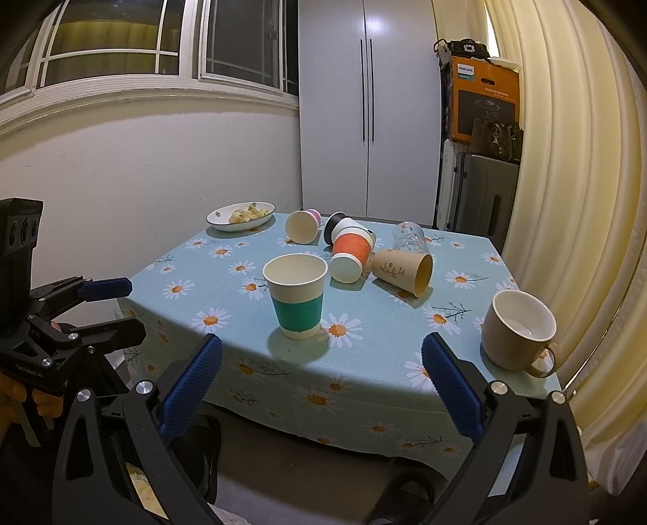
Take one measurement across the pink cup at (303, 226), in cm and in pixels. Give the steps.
True size ≈ 7.5 cm
Edges: (303, 210), (303, 244)
Apparent size = 244 - 210 = 34 px
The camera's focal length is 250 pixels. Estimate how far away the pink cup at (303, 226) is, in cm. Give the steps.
Distance from the camera = focal length · true size / apparent size = 250 · 7.5 / 34 = 55.1 cm
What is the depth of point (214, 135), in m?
0.92
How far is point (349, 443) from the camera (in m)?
0.34
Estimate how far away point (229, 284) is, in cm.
42.0
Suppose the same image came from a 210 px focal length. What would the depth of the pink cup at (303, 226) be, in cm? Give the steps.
Distance from the camera = focal length · true size / apparent size = 210 · 7.5 / 34 = 46.3 cm
